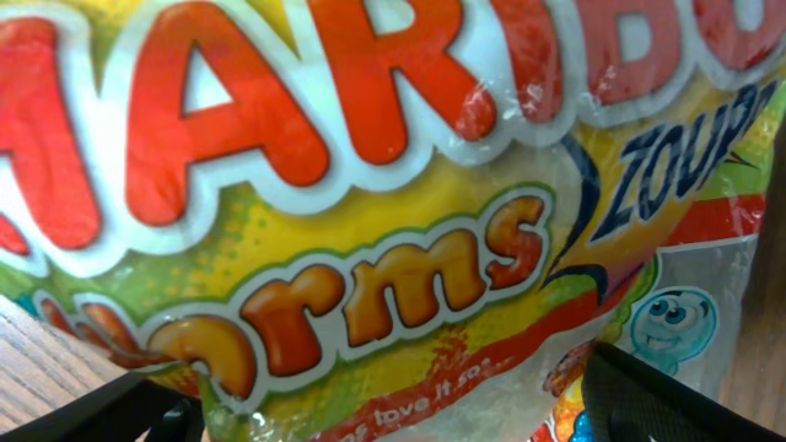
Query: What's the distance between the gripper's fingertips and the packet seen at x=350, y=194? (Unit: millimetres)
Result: 62 millimetres
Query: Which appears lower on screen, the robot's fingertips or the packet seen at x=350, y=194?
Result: the robot's fingertips
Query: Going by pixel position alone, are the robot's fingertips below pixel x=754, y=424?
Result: no
